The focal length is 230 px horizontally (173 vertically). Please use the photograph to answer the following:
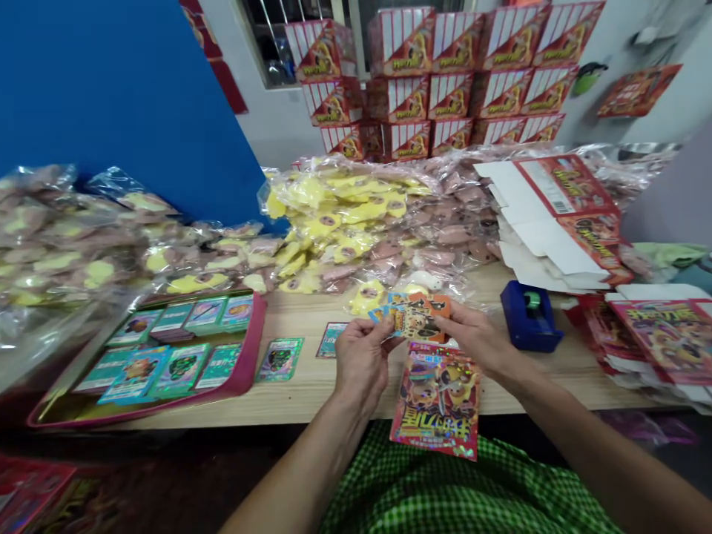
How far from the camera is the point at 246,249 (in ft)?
2.102

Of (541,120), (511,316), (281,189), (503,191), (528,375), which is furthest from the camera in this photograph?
(541,120)

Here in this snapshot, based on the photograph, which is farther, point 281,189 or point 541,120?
point 541,120

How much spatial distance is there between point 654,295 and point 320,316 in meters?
0.593

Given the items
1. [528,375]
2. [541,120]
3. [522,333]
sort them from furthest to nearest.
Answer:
[541,120] → [522,333] → [528,375]

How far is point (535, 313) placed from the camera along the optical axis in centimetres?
35.7

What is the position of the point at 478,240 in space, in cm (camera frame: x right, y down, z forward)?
(31.5, -9.1, 56.5)

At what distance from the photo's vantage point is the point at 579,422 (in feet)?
0.606

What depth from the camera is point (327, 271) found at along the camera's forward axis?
570 mm

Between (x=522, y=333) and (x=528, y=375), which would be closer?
(x=528, y=375)

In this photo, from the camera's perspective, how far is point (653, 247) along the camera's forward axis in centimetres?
41.7

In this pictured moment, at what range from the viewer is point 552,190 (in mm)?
428

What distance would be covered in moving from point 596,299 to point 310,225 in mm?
632

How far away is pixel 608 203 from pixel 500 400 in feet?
1.818

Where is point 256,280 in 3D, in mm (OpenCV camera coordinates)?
(-238, 45, 603)

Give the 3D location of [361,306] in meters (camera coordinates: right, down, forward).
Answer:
(0.013, 0.109, 0.483)

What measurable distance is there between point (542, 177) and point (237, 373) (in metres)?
0.738

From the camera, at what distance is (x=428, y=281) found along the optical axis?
50.3 centimetres

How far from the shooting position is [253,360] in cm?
42.7

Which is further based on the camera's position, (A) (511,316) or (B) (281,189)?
(B) (281,189)

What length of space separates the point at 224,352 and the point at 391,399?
11.38 inches

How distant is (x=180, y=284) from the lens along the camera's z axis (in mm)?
557

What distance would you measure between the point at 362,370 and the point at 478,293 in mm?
335
